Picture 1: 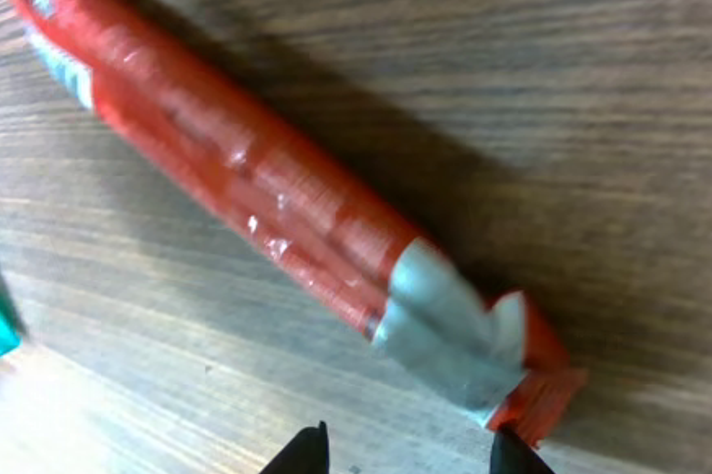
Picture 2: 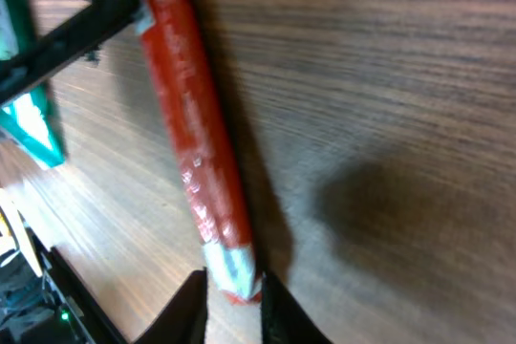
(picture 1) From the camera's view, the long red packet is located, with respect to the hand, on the right.
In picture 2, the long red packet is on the left.
